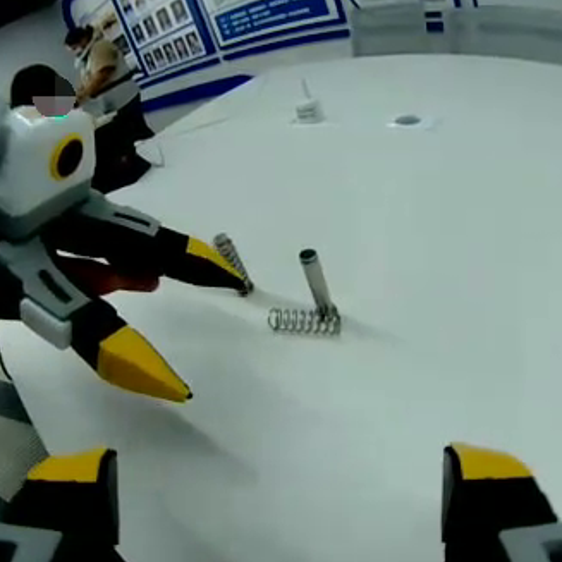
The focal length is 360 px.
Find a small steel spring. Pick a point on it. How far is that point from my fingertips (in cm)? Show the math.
Where the fingertips would meet: pixel (292, 448), depth ~ 12.5 cm
Small steel spring: pixel (311, 322), depth ~ 25.9 cm
Forward = object depth - fingertip depth = 25.9 - 12.5 = 13.4 cm
Right of the fingertips ~ 1.8 cm
Down from the fingertips ~ -3.4 cm
Total distance = sqrt(forward**2 + right**2 + down**2) = sqrt(13.4**2 + 1.8**2 + (-3.4)**2) = 13.9 cm
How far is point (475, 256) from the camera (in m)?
0.257
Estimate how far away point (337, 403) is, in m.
0.208
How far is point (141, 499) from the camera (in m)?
0.190
